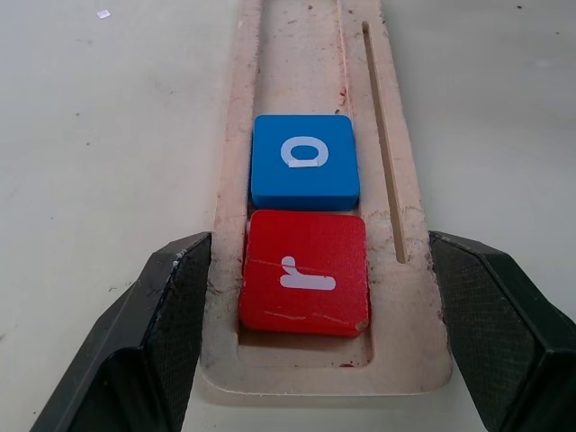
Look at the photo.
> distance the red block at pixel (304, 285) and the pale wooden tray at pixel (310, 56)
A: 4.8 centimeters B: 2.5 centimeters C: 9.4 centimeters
C
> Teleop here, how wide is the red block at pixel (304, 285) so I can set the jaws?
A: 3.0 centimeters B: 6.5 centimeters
A
